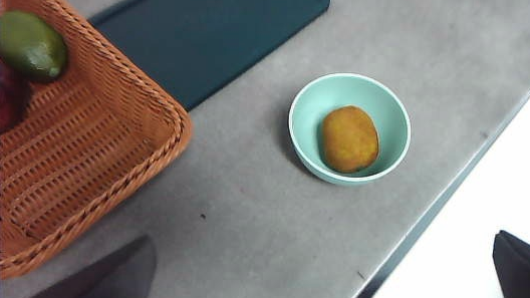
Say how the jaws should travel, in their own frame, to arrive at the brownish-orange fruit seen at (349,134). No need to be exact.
Right: 21 millimetres, then down: 83 millimetres, then forward: 311 millimetres.

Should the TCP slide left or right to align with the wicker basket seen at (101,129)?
Left.

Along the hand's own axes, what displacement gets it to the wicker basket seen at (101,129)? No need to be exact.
Left: 222 millimetres, then down: 81 millimetres, then forward: 318 millimetres.

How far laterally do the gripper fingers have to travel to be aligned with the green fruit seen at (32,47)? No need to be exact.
Left: 274 millimetres.

